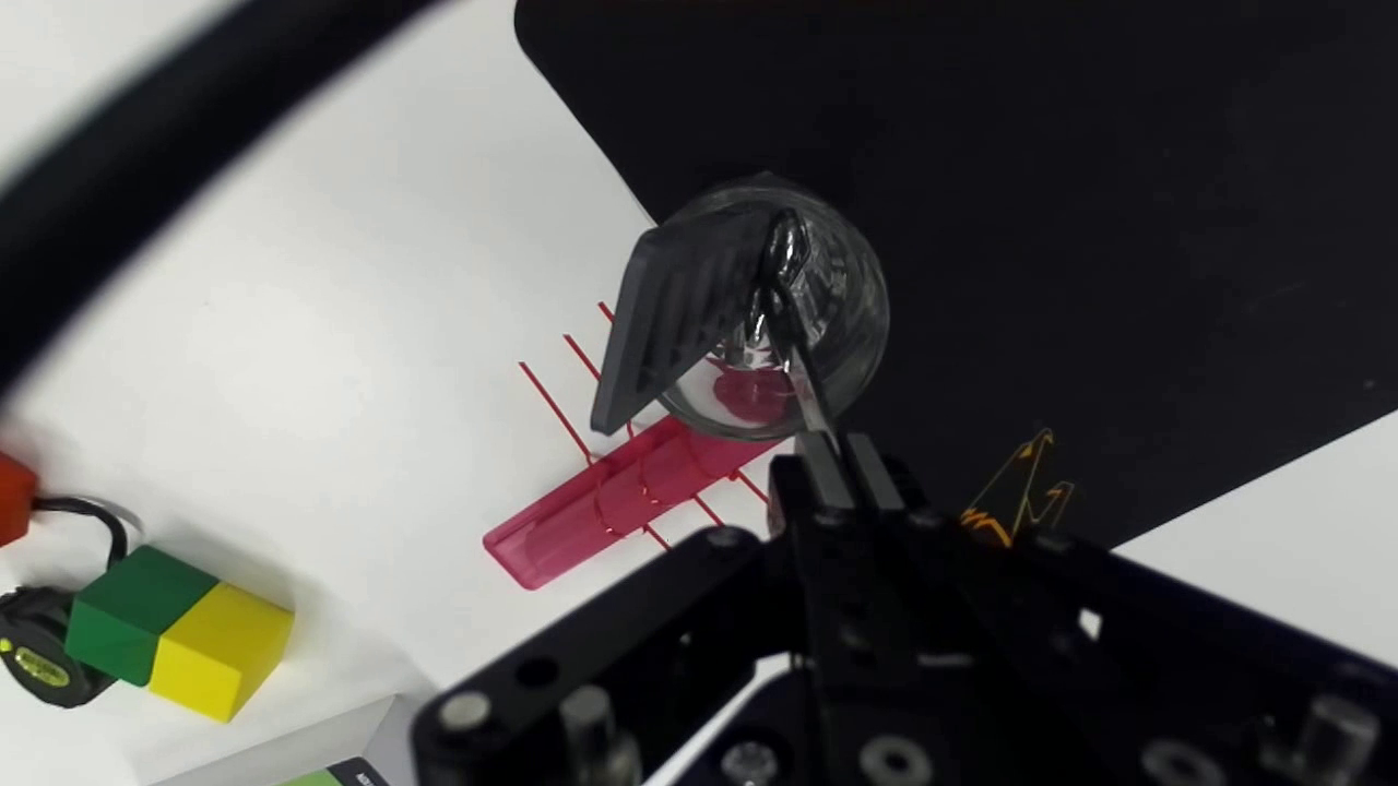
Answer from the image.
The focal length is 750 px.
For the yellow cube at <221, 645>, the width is 61 millimetres.
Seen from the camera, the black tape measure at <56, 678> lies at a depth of 457 millimetres.
